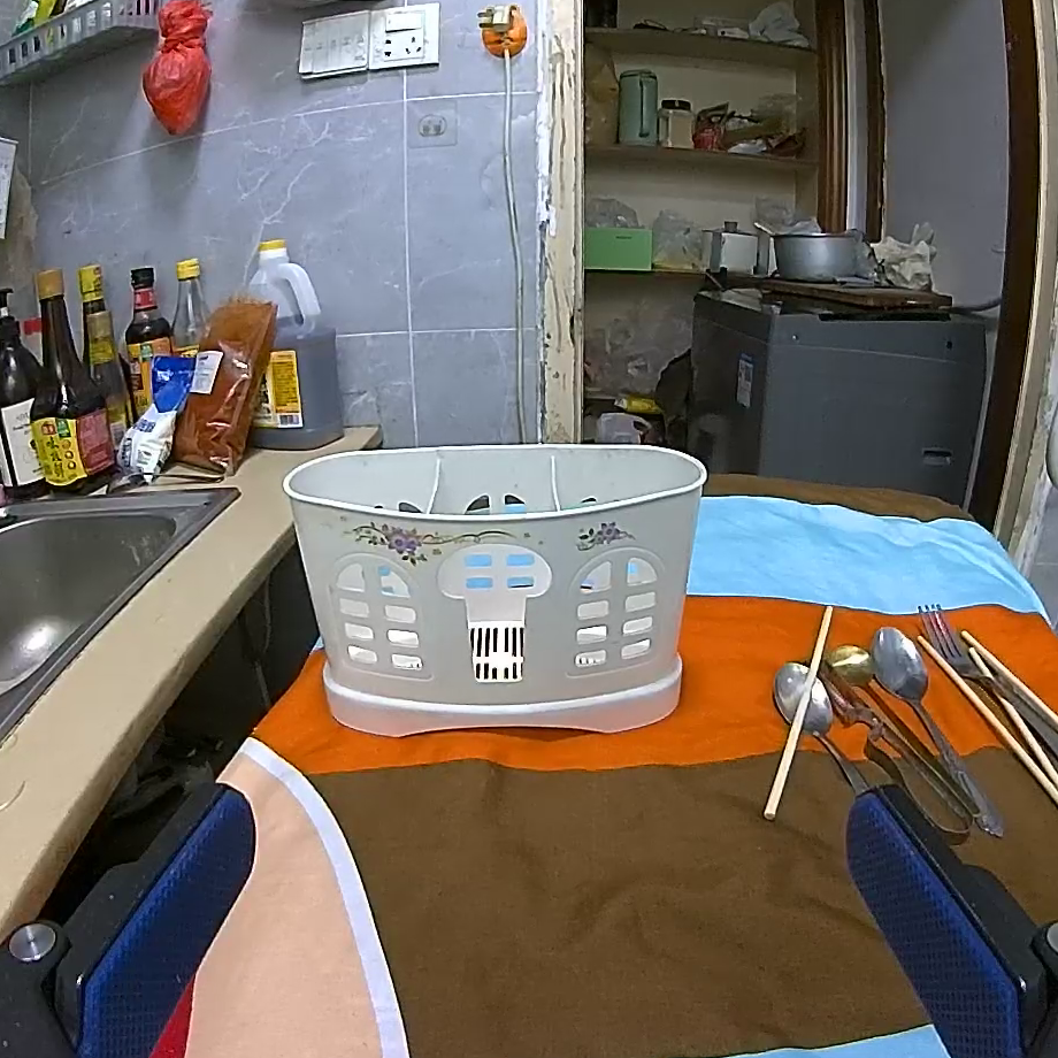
the white plastic utensil holder seen at x=483, y=583 - width (cm): 17.1
